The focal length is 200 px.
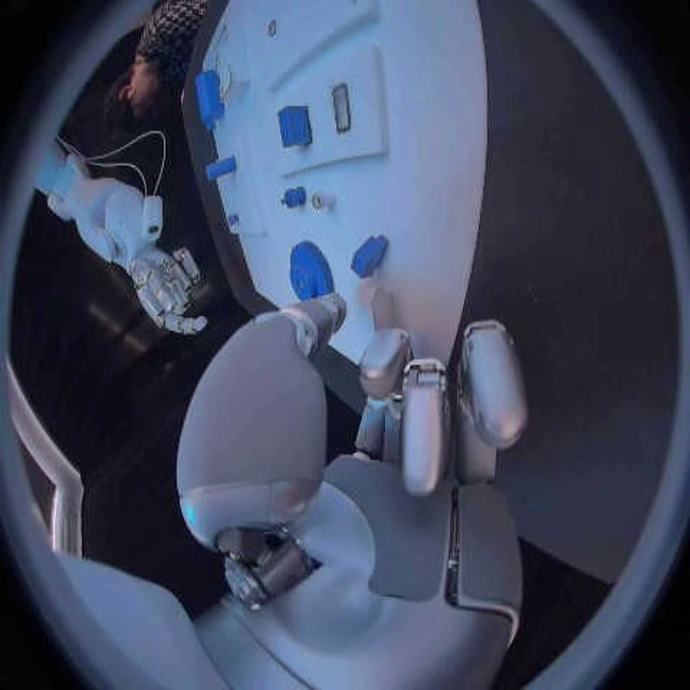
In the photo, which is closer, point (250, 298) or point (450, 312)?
point (450, 312)

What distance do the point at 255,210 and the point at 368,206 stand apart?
17.8 cm

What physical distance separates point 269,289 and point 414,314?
0.905 feet

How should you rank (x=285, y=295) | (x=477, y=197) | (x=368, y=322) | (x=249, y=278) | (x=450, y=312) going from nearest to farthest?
(x=477, y=197) < (x=450, y=312) < (x=368, y=322) < (x=285, y=295) < (x=249, y=278)

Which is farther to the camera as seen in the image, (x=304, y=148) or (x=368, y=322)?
(x=368, y=322)

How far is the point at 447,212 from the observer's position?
84mm

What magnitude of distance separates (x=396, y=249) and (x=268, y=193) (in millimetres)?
161

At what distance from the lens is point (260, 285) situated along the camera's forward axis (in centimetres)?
35.2

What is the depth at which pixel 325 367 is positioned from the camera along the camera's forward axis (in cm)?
32.0

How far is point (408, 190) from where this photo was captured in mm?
92

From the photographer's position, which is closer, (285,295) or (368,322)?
(368,322)

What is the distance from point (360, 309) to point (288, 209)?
0.365 ft

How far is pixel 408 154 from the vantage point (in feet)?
0.263

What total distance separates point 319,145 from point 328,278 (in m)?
0.093

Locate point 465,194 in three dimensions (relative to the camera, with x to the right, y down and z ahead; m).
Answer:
(0.056, -0.059, 0.073)

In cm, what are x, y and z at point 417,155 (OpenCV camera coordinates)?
(3.6, -7.8, 7.8)

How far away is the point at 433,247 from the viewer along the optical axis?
0.328 ft

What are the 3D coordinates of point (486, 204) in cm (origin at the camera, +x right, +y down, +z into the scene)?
(6.5, -5.3, 6.9)

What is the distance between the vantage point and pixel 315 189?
0.453 feet

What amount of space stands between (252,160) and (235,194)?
83 mm

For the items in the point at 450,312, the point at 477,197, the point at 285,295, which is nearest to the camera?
the point at 477,197

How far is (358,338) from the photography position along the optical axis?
0.198m

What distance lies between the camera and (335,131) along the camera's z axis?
92mm
